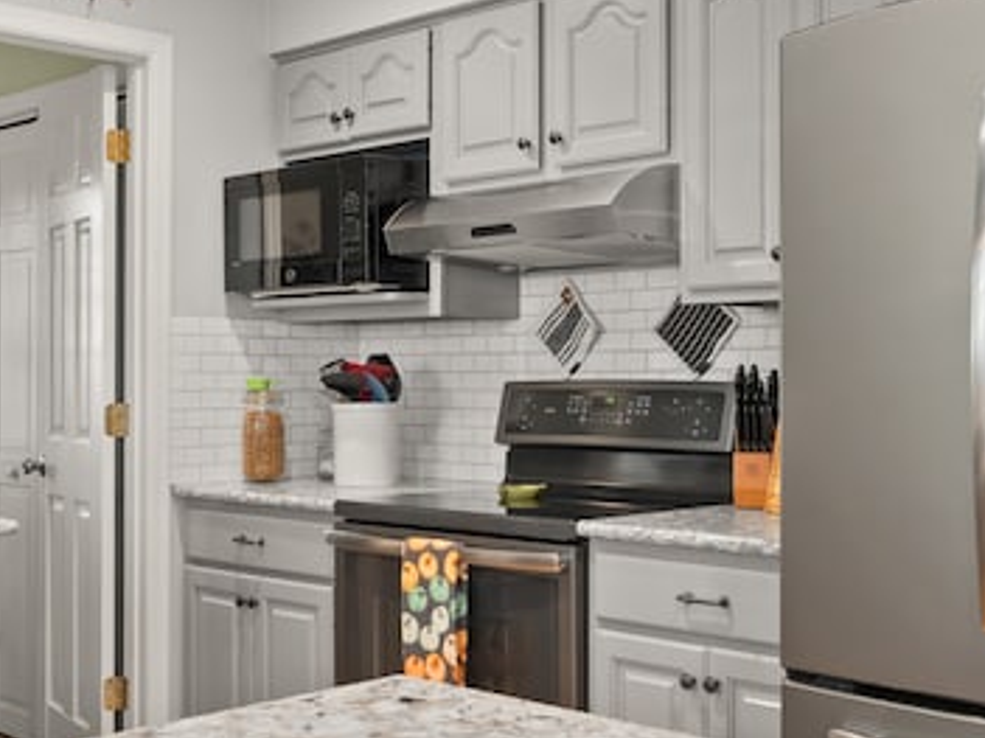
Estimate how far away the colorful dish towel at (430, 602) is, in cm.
326.6
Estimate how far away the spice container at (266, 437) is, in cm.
421.9
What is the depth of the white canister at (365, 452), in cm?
404.3
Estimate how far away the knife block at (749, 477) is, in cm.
331.4
